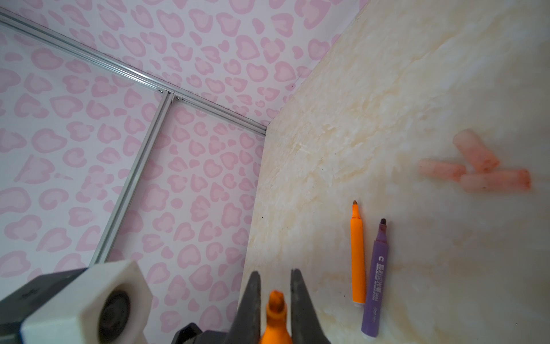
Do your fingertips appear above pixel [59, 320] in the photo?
yes

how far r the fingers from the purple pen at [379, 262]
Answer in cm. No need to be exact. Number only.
18

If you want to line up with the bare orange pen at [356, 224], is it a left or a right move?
right

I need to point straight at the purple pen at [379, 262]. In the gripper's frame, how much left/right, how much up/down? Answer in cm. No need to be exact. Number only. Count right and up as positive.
12, -9

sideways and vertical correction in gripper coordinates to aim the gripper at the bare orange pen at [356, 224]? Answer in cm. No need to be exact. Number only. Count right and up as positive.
11, -9

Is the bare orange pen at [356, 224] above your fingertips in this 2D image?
yes

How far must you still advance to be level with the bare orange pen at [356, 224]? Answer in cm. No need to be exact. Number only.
14

